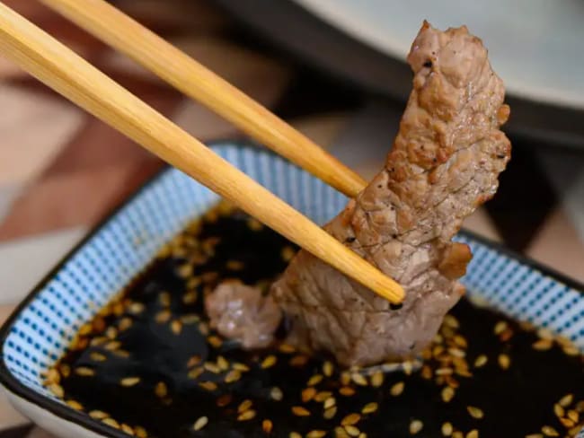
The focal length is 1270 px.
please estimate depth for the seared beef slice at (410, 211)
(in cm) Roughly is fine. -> 23 centimeters
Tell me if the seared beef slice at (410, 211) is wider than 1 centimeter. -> yep
